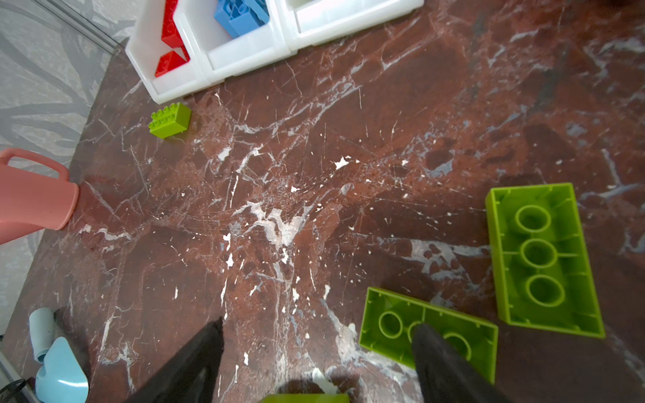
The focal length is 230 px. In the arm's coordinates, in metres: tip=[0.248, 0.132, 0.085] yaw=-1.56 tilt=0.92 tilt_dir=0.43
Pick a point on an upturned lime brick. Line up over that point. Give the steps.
Upturned lime brick: at (387, 324)
Spot straight below the gripper: (364, 315)
Gap right in the image ≈ 0.020 m
Gap up in the image ≈ -0.003 m
Image right, in the arm's axes = (cos(yaw), sin(yaw)) = (cos(-1.56), sin(-1.56)) = (0.011, -1.000)
Image up, in the arm's axes = (-sin(yaw), cos(yaw)) = (1.000, 0.011)
Move = gap right · image right + gap up · image up = 0.020 · (0.011, -1.000) + (-0.003) · (1.000, 0.011) = (-0.003, -0.020) m
Target = tip + move = (0.248, 0.132) + (-0.003, -0.020) = (0.245, 0.112) m
Length of the move = √((-0.003)² + (-0.020)²) = 0.02022 m
Lined up already (within 0.02 m)? 0.02022 ≥ 0.02, so no
